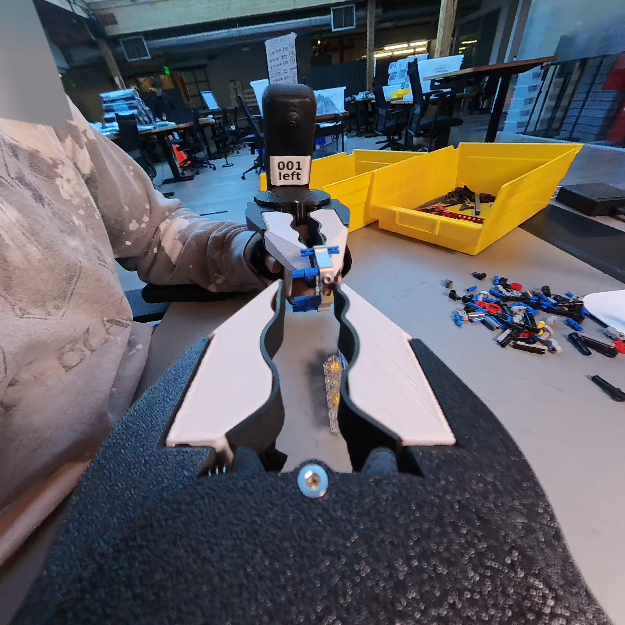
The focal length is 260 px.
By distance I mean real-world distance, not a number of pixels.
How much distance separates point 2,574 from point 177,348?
0.634ft

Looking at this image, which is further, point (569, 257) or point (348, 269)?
point (569, 257)

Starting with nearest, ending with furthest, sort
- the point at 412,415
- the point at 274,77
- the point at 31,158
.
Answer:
the point at 412,415 → the point at 31,158 → the point at 274,77

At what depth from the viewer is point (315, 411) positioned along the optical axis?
0.227 meters

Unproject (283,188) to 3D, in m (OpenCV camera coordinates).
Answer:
(-0.031, -0.130, 0.274)

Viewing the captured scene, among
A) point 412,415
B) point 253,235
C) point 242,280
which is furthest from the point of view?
point 242,280

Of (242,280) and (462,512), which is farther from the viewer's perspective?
(242,280)

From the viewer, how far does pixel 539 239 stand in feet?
1.357

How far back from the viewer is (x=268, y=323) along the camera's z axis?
101 mm

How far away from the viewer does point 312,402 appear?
23.4cm

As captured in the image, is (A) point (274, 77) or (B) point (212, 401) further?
(A) point (274, 77)

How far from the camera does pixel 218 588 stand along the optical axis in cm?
3.9

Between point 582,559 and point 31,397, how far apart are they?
34.9 centimetres

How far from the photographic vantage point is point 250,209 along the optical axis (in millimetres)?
236

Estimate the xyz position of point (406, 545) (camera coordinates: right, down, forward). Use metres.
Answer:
(0.016, 0.039, 0.044)

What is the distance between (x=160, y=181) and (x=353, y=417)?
5.682 meters

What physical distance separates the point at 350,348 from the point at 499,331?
249 mm

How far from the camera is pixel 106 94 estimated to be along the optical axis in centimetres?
335.7

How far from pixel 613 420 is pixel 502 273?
0.209 metres

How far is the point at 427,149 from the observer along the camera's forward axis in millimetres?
3654

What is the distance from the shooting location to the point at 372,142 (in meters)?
4.789

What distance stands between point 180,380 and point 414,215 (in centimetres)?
43.5

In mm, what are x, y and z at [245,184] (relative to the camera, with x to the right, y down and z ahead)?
(-990, -1892, 3885)
